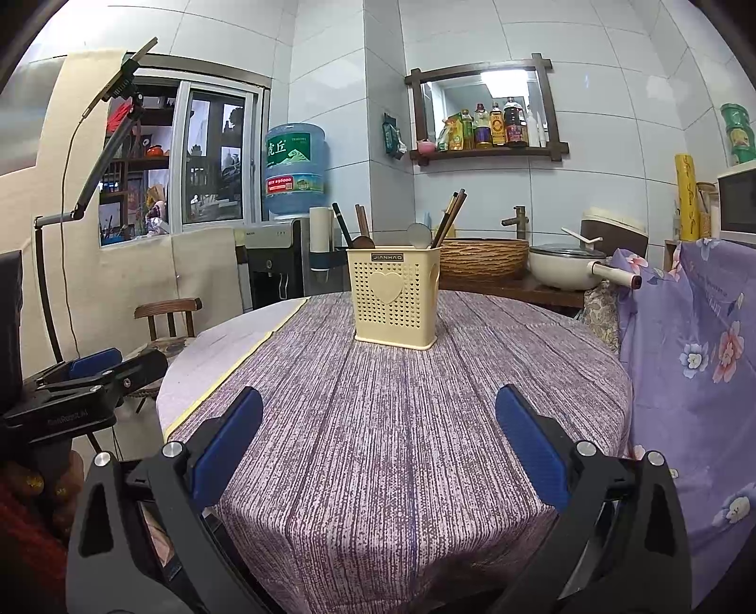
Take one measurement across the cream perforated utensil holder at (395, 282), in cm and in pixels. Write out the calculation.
True span ≈ 13.7 cm
Edges: (352, 296), (437, 298)
Span in pixels = √((437 - 352)² + (298 - 296)²) = 85 px
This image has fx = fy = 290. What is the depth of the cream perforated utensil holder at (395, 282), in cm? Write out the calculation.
Depth = focal length × true span / span in pixels = 290 × 13.7 / 85 = 46.7 cm
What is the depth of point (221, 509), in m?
0.158
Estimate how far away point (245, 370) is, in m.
0.386
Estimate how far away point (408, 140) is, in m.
1.317
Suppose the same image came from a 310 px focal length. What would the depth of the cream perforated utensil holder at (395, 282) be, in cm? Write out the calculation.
Depth = focal length × true span / span in pixels = 310 × 13.7 / 85 = 50.0 cm
